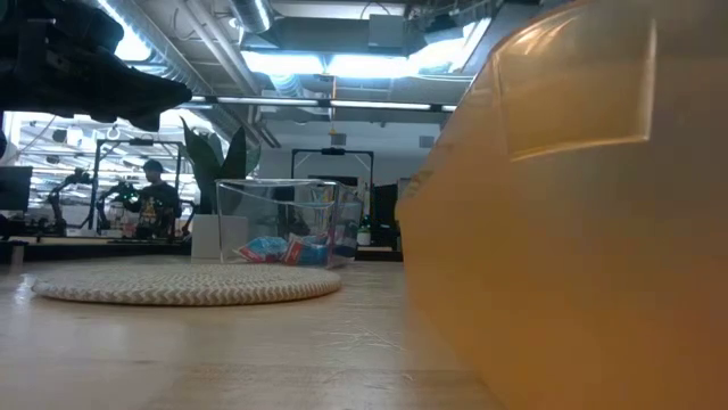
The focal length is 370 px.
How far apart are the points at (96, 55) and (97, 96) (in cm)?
3.8
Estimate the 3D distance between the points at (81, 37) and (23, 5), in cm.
7.6
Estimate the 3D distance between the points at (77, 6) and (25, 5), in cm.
6.5
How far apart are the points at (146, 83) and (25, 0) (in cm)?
15.2
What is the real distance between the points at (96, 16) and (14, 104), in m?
0.122
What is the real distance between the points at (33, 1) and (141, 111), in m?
0.148
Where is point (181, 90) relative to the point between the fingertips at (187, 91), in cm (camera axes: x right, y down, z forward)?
-0.1, 0.2, -1.0
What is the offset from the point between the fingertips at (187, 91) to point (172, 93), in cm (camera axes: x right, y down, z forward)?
-0.9, 0.6, -1.2
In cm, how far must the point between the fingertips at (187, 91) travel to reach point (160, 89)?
2.5
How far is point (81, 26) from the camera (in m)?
0.366
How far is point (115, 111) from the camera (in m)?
0.374
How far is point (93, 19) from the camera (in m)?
0.375
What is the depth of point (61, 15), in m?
0.365
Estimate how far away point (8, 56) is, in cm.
36.7
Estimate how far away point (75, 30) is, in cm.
36.5
